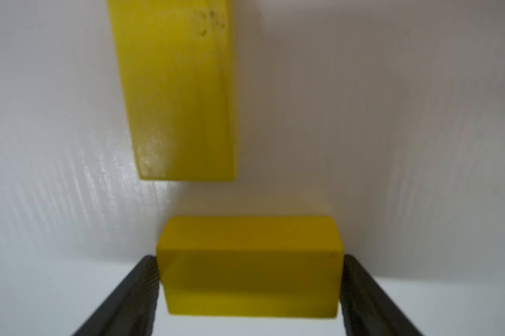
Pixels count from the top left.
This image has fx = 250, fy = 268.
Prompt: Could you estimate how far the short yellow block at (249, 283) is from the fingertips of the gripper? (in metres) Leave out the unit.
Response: 0.013

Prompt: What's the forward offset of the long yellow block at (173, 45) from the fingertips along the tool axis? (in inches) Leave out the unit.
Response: 0.2

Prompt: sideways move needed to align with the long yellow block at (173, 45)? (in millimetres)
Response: 18 to the left

